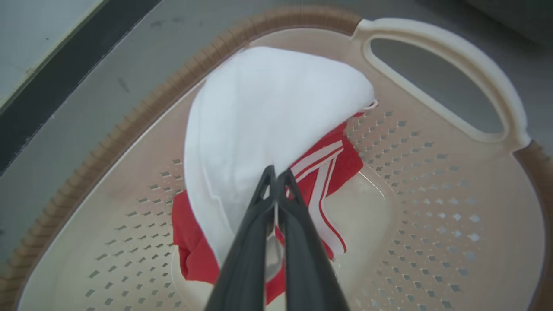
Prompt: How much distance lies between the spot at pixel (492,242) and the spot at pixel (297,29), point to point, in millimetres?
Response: 196 mm

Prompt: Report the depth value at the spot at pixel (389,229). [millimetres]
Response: 228 mm

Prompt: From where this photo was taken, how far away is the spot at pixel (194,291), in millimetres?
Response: 245 mm

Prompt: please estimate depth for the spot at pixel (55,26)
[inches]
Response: 9.5 in

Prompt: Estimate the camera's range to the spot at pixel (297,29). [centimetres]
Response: 13.5 cm

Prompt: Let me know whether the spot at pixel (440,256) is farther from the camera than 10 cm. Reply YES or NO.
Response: YES

